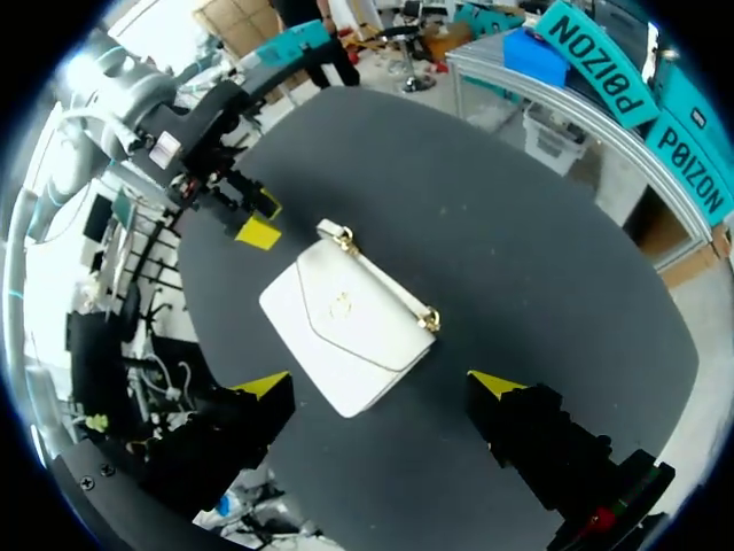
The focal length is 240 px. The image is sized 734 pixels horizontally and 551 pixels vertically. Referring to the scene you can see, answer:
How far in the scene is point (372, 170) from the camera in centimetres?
38.7

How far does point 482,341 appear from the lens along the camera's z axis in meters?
0.270

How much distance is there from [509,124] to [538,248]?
137.0 centimetres

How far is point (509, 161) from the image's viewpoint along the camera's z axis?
323mm

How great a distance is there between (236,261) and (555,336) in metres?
0.550

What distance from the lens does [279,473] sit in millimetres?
285

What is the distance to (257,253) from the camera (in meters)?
0.411

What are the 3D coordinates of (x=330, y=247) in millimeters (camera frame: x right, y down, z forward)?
(-64, -49, 307)

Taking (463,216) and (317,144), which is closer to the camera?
(463,216)

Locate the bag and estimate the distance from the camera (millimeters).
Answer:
[350,328], 260 millimeters

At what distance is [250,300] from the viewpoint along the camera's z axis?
1.268ft

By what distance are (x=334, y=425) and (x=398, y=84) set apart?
230.6cm

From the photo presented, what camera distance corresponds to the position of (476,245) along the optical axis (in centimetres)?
30.4

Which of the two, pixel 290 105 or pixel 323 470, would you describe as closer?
pixel 323 470

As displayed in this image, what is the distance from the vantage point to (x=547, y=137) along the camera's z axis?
2.390ft

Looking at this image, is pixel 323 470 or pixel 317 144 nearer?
pixel 323 470

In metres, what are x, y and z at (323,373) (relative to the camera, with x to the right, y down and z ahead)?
(-0.063, 0.099, 0.256)

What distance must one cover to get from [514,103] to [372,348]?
1.866 m
